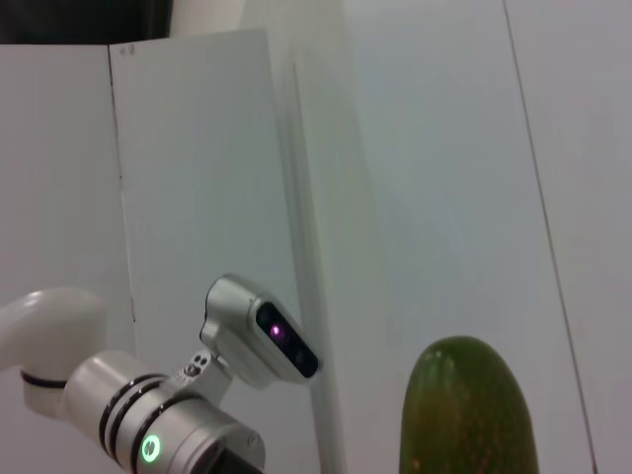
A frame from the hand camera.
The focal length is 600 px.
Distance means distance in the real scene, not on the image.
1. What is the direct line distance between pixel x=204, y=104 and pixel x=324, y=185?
0.40 m
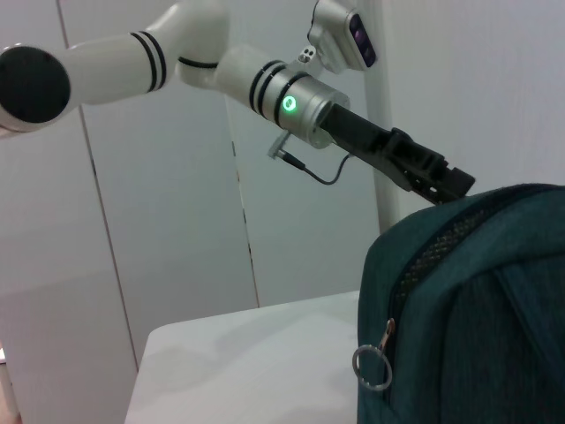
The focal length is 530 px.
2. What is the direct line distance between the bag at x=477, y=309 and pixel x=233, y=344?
0.46 m
